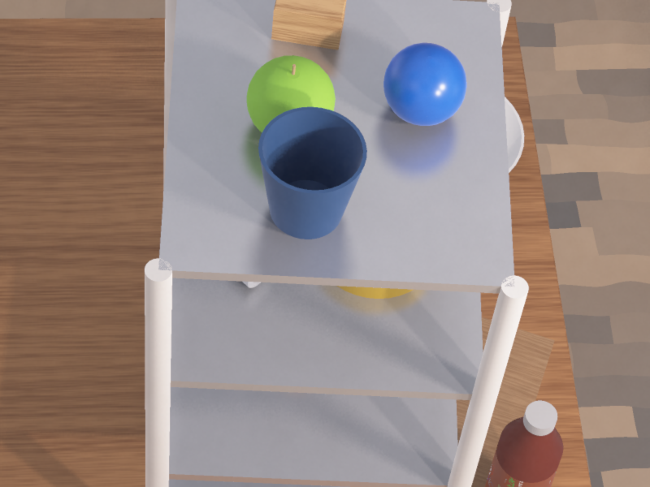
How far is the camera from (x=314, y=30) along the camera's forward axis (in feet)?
5.295

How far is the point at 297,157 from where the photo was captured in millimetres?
1528

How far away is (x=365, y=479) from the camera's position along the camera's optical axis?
1779 mm

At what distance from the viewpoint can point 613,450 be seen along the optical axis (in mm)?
2721

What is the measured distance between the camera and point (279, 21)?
1.612m

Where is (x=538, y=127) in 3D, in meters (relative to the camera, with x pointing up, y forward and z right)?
(0.180, 3.036, 0.330)

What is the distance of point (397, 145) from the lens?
5.180ft

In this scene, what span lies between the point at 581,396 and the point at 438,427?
987 millimetres

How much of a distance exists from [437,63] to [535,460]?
1.524ft

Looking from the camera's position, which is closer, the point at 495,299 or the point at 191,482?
the point at 191,482

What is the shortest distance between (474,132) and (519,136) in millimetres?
613

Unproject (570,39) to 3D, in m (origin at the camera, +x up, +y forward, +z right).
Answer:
(0.327, 3.143, 0.394)

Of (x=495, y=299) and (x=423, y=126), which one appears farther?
(x=495, y=299)

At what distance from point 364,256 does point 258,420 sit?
1.117 ft

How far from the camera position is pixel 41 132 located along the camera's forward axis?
2.194 meters

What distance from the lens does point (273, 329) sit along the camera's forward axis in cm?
166.7

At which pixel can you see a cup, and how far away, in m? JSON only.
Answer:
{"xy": [310, 164], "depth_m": 1.535}

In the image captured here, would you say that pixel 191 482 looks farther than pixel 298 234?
Yes

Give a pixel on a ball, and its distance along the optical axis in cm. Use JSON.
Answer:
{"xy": [425, 84], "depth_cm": 154.1}
